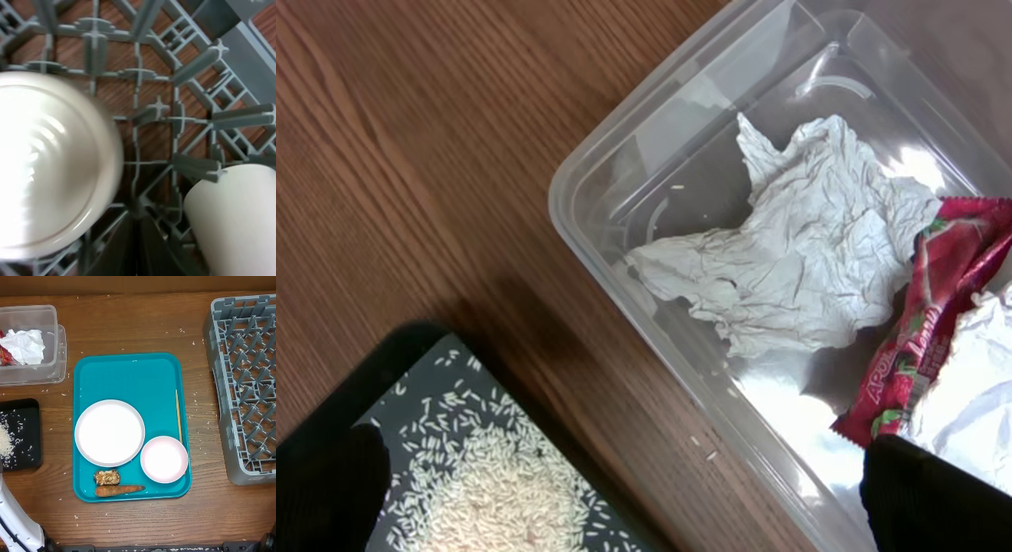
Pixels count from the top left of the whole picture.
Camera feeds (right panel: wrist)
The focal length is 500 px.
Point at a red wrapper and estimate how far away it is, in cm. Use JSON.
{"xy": [925, 313], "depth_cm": 21.6}
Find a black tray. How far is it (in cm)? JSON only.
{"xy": [411, 382], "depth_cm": 27.6}
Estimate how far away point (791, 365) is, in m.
0.269
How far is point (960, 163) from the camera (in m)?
0.267
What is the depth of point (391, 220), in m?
0.291
